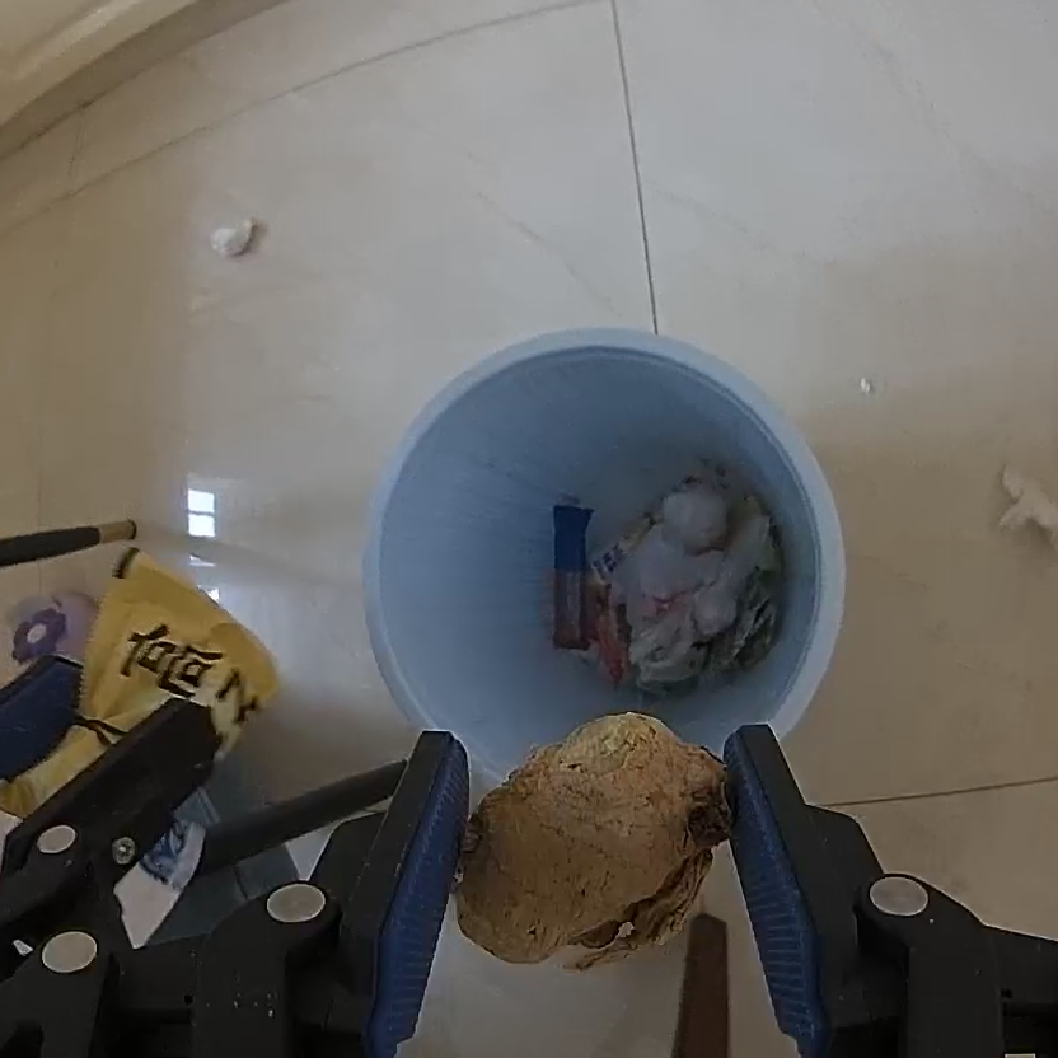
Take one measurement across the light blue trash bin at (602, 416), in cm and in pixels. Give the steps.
Real size ≈ 23.1 cm
Opposite edges: (363, 578), (836, 515)
Size in pixels = √((836 − 363)² + (578 − 515)²) = 477 px
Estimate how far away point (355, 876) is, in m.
0.08
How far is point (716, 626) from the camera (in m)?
0.51
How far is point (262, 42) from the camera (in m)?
0.74
